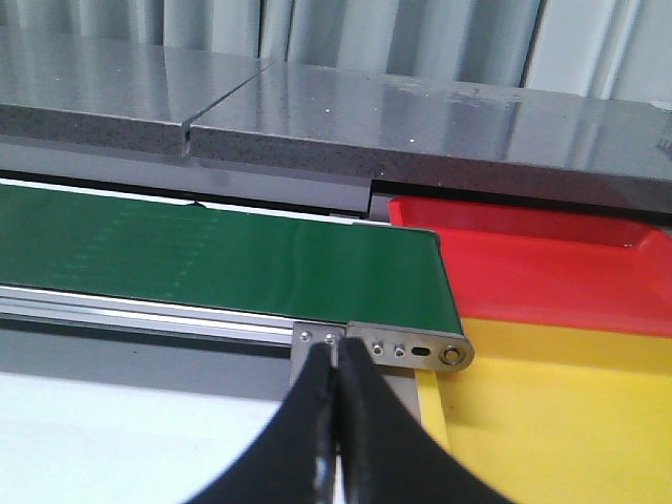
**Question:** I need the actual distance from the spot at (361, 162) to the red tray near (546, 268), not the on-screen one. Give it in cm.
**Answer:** 23.6 centimeters

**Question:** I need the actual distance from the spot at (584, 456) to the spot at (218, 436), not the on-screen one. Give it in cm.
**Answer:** 23.2 centimeters

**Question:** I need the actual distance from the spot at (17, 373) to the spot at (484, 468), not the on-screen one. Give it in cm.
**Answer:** 31.4 centimeters

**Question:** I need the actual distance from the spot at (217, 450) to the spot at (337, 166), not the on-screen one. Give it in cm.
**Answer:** 37.1 centimeters

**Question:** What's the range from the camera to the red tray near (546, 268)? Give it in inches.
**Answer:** 22.3 inches

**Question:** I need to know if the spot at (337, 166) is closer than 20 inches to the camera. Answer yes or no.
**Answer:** no

